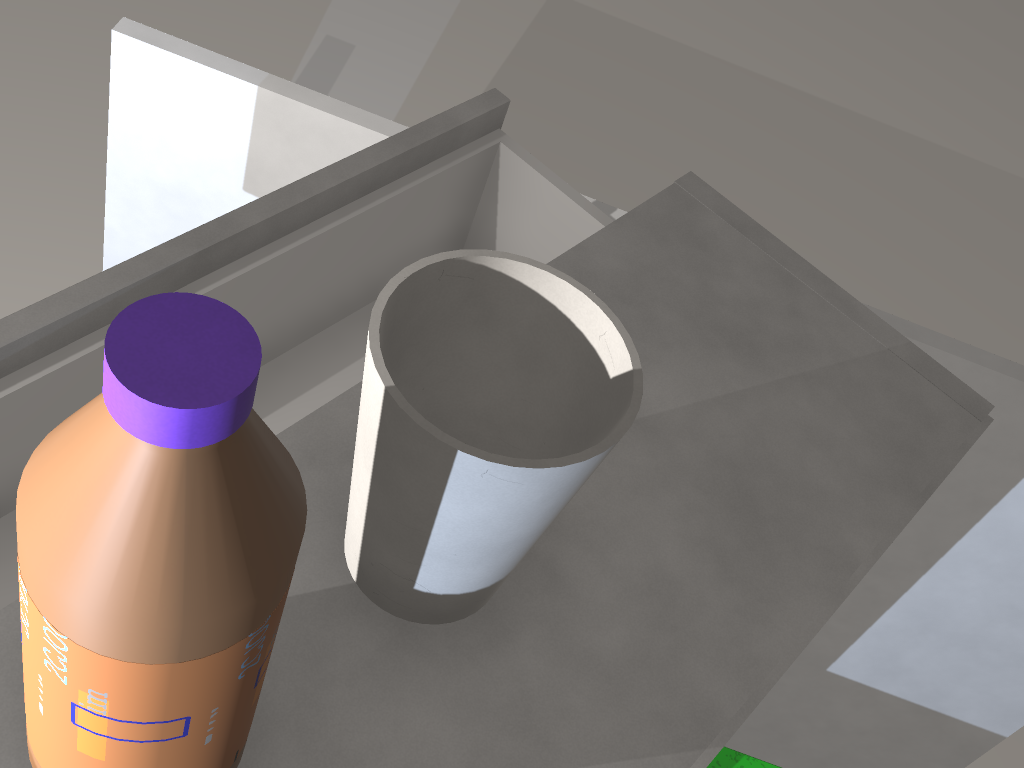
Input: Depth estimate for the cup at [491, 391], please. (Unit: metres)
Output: It's roughly 0.416 m from the lens.
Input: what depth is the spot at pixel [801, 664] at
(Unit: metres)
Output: 1.330 m.
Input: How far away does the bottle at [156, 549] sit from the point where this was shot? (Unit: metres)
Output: 0.252 m or so.
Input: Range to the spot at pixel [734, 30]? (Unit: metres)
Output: Approximately 3.380 m.
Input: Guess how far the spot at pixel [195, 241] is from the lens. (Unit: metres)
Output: Looks like 0.525 m.
